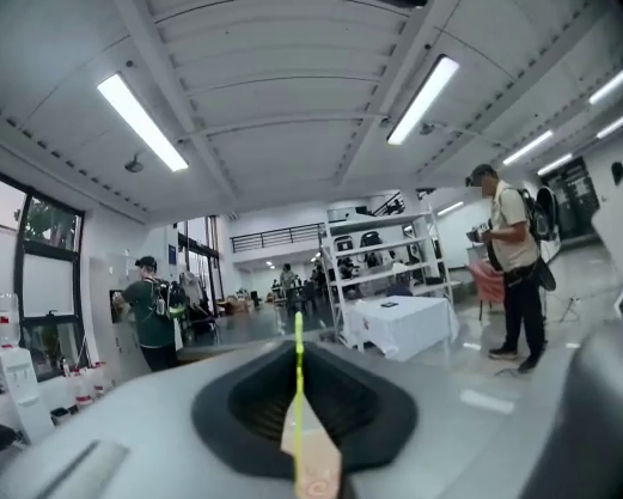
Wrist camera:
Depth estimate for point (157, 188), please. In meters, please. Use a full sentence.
The estimated depth of point (157, 188) from the camera is 2.14 m.

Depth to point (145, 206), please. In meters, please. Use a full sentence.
Looking through the camera, point (145, 206) is about 2.44 m away.

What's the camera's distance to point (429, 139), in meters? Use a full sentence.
Point (429, 139) appears at a camera distance of 2.46 m.

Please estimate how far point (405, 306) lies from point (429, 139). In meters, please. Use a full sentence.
As the crow flies, point (405, 306) to point (429, 139) is 2.77 m.

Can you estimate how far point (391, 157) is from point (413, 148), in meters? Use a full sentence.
distance from point (413, 148) to point (391, 157) is roughly 0.40 m

